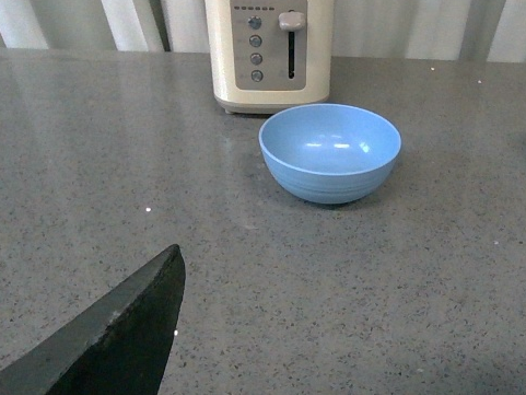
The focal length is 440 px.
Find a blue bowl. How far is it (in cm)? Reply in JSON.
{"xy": [331, 152], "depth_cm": 47.8}
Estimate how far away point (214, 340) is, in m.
0.287
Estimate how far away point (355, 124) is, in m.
0.472
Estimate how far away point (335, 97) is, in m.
0.633
